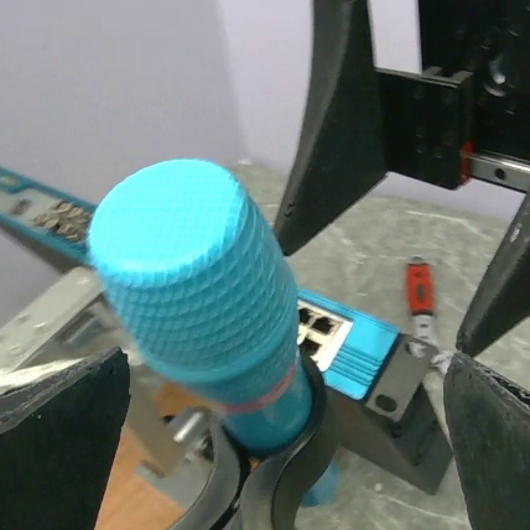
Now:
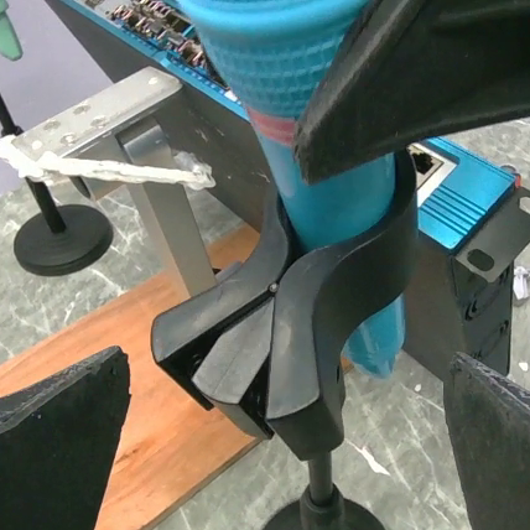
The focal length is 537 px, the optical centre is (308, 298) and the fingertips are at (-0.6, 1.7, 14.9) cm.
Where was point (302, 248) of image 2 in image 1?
[250, 457]
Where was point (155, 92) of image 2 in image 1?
[87, 292]
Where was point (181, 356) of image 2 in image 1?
out of view
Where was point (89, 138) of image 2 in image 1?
[35, 346]
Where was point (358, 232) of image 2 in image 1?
[292, 435]
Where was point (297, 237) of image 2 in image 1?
[245, 450]
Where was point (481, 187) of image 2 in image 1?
[373, 342]
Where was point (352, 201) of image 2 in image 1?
[282, 420]
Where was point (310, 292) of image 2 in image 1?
[266, 496]
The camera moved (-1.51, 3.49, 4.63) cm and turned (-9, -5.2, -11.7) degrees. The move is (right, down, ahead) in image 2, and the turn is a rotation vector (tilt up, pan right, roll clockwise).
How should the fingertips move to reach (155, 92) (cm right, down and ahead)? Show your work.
Match in image 1: (87, 292)
Lens distortion: small
With the camera's turn undone = (87, 292) rotated by (9, 5.2, 11.7) degrees = (152, 169)
Parallax in y = 169 - 92 = 77 px
Pixels from centre = 169 - 298 = -129 px
Depth = (focal length · move down - pixels from centre · move ahead) / parallax = (537 · 3.49 - (-129) · 4.63) / 77 = (1874.13 - (-597.27)) / 77 = 2471.4 / 77 = 32.1 cm
Right of the camera = (x - centre x) · depth / focal length = (155 - 308) · 32.1 / 537 = -9.1 cm
Down from the camera = (y - centre y) · depth / focal length = (92 - 298) · 32.1 / 537 = -12.3 cm
From the fingertips = (right, down, depth) - fingertips = (-9.1, -12.3, 32.1) - (-0.6, 1.7, 14.9) = (-8.5, -14.0, 17.2) cm
Would the fingertips close on that exact spot? no
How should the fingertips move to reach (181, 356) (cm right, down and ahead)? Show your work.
Match in image 1: out of view, so can't triangulate
Depth by eye ≈ 16.1 cm
Right of the camera = (x - centre x) · depth / focal length = (181 - 308) · 16.1 / 537 = -3.8 cm
Down from the camera = (y - centre y) · depth / focal length = (356 - 298) · 16.1 / 537 = 1.7 cm
From the fingertips = (right, down, depth) - fingertips = (-3.8, 1.7, 16.1) - (-0.6, 1.7, 14.9) = (-3.2, 0.0, 1.2) cm
Would the fingertips close on that exact spot? maybe
